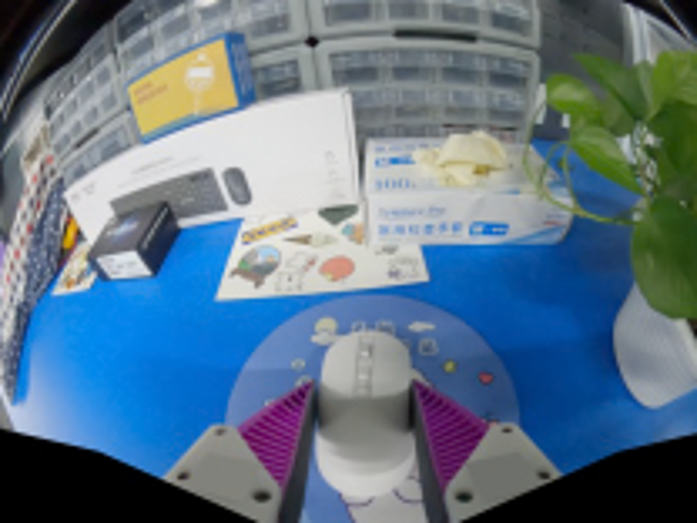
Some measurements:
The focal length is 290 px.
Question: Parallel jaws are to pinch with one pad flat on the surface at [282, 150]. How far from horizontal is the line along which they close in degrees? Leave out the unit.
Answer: 2

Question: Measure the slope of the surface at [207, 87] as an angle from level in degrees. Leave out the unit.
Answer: 89

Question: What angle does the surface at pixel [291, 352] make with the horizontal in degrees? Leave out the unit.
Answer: 0

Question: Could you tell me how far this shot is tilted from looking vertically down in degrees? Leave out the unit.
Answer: 44

